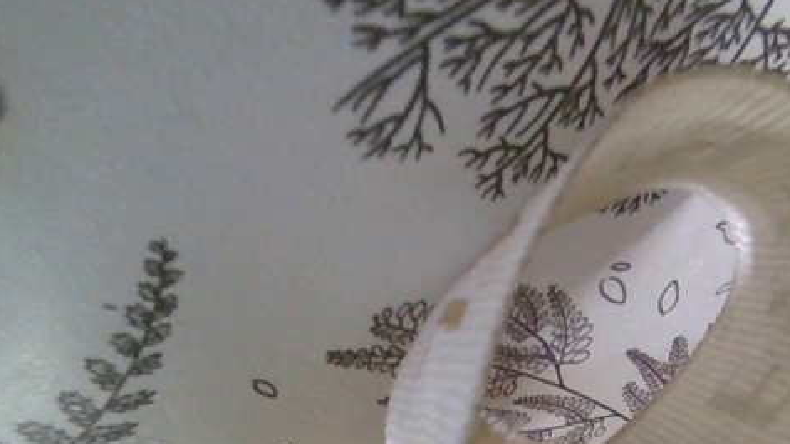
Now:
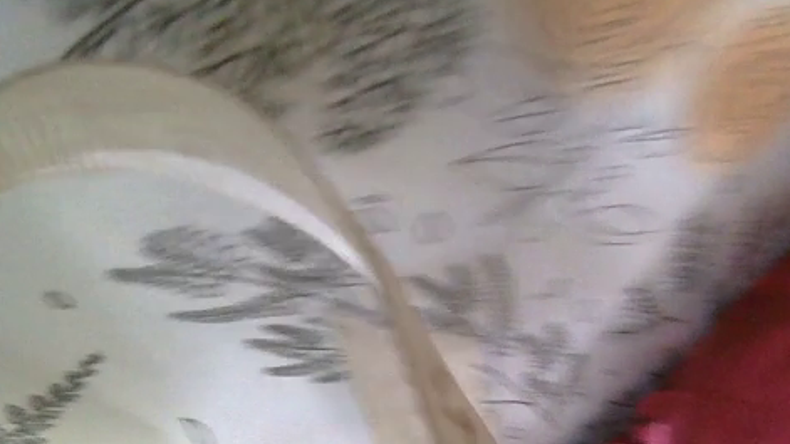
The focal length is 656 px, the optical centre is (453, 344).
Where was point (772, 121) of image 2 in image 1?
out of view
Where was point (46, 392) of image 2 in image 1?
out of view
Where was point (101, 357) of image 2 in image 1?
out of view
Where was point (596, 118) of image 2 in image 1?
out of view
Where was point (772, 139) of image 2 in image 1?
out of view
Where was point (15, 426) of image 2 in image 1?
out of view
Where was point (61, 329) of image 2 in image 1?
[258, 420]
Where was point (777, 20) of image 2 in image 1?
out of view
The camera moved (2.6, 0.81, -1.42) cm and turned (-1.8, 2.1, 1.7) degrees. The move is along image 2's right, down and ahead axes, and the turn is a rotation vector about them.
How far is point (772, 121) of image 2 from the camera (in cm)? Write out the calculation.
Same point in image 1: out of view, so can't triangulate
Depth ≈ 11.9 cm
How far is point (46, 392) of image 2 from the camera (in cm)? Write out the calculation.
Same point in image 1: out of view, so can't triangulate
Depth ≈ 8.4 cm
